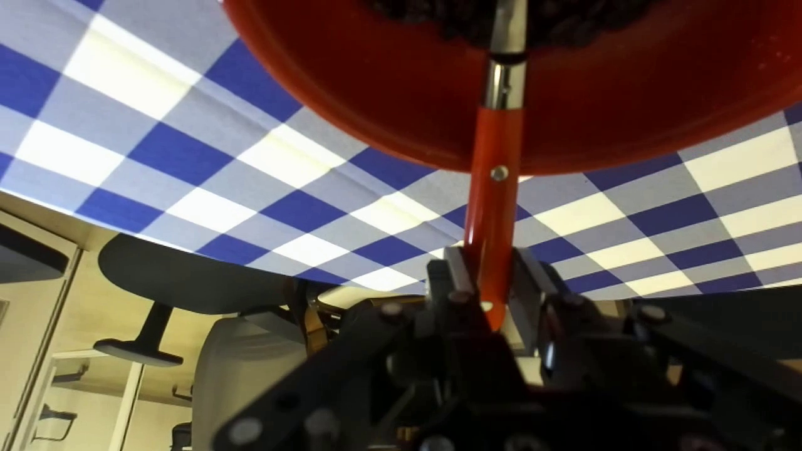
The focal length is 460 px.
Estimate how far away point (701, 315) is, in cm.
80.4
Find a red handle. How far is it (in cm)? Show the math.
Pixel: (495, 194)
Edges: (466, 215), (514, 220)
Size in the image = sqrt((514 - 466)^2 + (220 - 215)^2) = 48 px
True size: about 1.6 cm
Distance = focal length * true size / size in the image = 460 * 1.6 / 48 = 15.3 cm
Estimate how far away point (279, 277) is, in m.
1.004
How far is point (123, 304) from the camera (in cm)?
222.5
